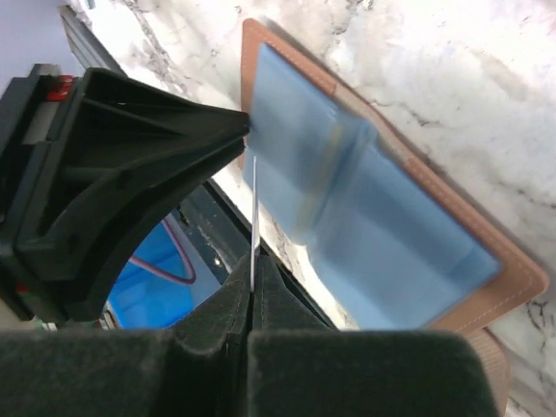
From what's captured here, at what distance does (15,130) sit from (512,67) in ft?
0.542

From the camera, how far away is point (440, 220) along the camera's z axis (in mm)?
133

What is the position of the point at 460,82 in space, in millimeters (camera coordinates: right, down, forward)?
(55, -38, 115)

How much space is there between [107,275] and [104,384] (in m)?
0.145

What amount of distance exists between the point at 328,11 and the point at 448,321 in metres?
0.130

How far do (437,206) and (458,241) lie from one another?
14 millimetres

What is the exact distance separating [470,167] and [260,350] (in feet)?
0.374

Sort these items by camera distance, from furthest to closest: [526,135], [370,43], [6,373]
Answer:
1. [370,43]
2. [526,135]
3. [6,373]

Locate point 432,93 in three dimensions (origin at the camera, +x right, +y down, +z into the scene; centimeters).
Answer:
(5.0, -3.8, 12.4)

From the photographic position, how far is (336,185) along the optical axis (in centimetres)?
17.5

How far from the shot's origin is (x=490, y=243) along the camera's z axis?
0.123 m

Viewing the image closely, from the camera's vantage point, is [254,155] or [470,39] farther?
[254,155]

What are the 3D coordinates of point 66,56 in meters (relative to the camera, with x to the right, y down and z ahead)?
(-0.352, -0.253, 0.621)

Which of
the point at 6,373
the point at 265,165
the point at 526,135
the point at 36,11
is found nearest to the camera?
the point at 6,373

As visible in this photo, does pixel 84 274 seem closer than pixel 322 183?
Yes

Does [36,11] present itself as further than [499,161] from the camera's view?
Yes

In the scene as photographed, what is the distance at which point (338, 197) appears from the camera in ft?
0.576

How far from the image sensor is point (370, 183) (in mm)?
154

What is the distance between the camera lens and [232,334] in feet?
0.238

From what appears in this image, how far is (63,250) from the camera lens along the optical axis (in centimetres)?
12.3

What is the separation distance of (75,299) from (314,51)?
0.141 m

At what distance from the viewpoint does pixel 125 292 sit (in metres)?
0.515

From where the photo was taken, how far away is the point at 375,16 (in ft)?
0.425
